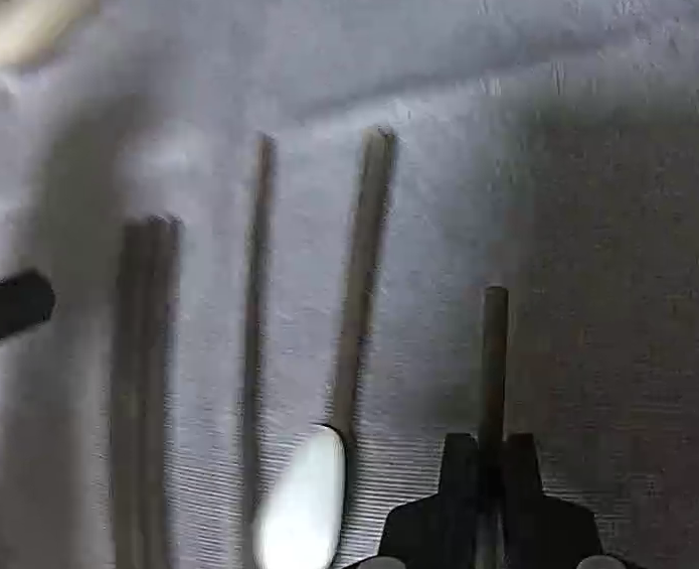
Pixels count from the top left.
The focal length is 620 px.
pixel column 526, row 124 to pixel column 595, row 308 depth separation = 24mm.
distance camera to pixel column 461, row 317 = 159mm.
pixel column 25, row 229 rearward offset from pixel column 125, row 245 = 47mm.
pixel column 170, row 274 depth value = 217mm.
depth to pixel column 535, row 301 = 151mm.
